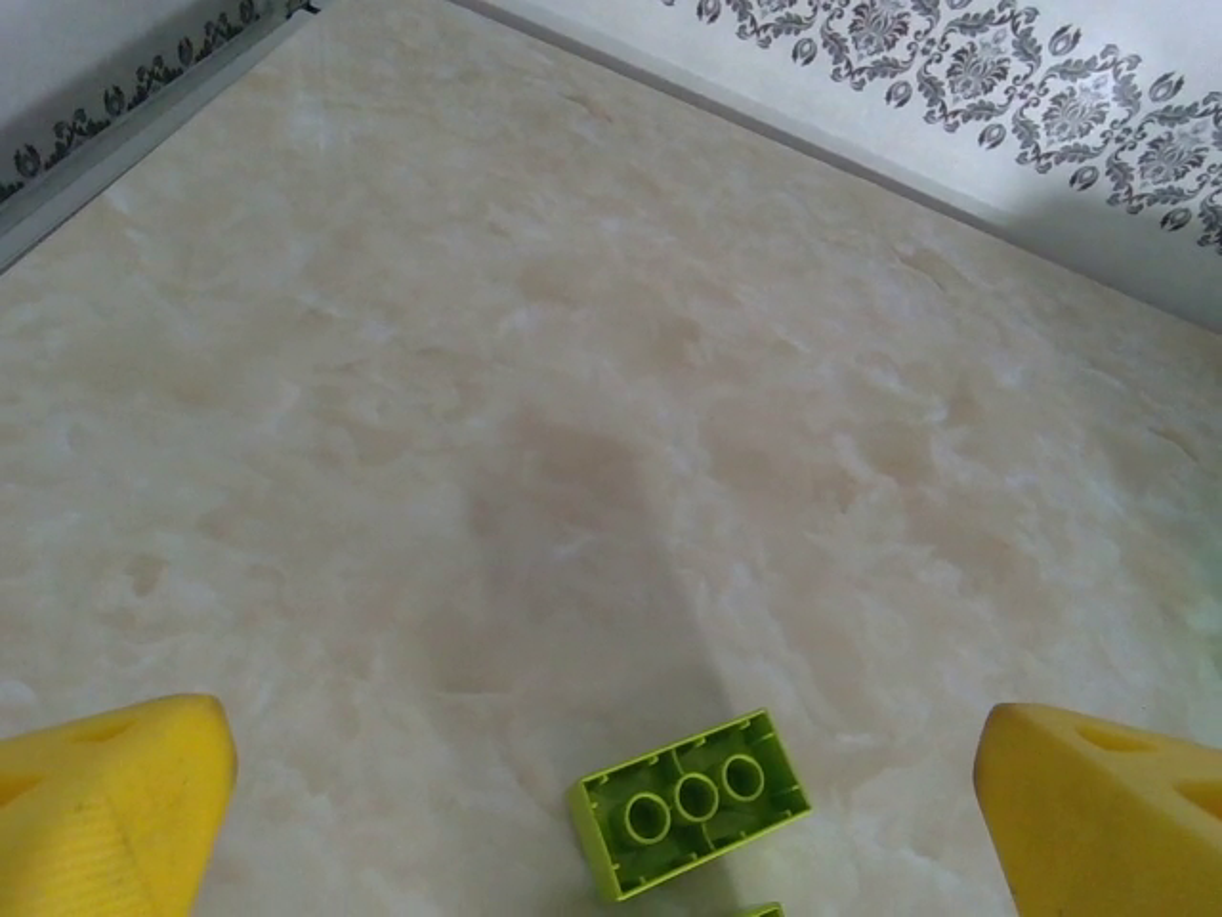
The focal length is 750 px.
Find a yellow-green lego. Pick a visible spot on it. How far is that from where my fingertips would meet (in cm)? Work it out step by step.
Where the fingertips would meet: at (604, 739), depth ≈ 9.4 cm
Yellow-green lego: at (676, 807), depth ≈ 20.9 cm
Ahead = object depth - fingertip depth = 20.9 - 9.4 = 11.5 cm
Right of the fingertips ≈ 2.1 cm
Down from the fingertips ≈ 6.1 cm
Total distance = √(ahead² + right² + down²) = √(11.5² + 2.1² + 6.1²) = 13.2 cm
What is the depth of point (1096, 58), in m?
0.388
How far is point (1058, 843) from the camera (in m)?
0.079
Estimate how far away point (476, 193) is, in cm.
35.7
